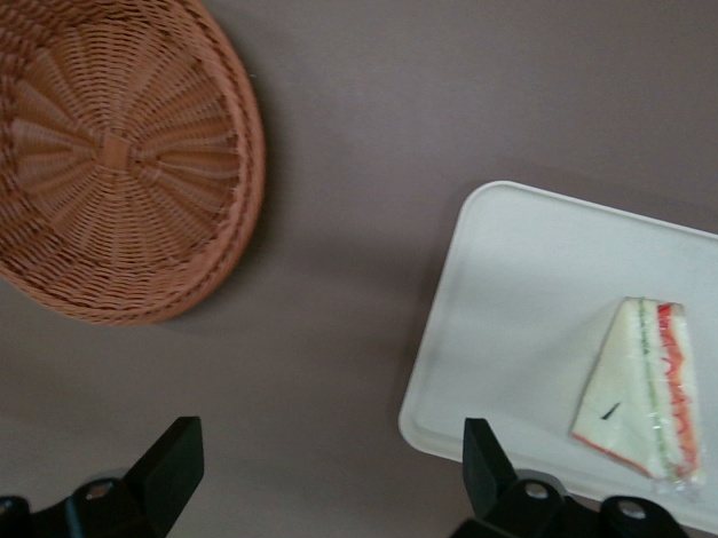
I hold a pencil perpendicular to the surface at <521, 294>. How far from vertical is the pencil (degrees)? 1
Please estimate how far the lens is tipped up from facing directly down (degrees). 15
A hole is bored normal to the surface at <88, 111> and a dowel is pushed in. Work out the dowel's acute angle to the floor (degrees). 89
